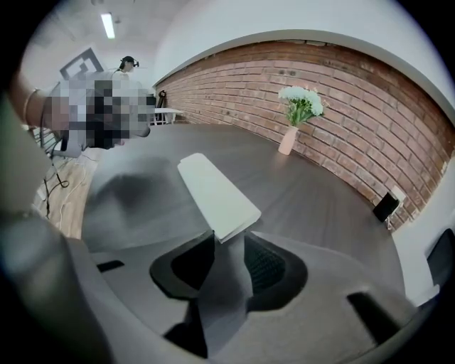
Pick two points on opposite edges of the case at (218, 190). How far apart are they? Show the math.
Actual span ≈ 5.8 cm
Opposite edges: (197, 204), (231, 182)
Span in the image = √((231 - 197)² + (204 - 182)²) = 40 px
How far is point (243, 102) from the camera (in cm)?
71.2
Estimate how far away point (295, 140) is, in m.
0.551
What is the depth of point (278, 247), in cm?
6.5
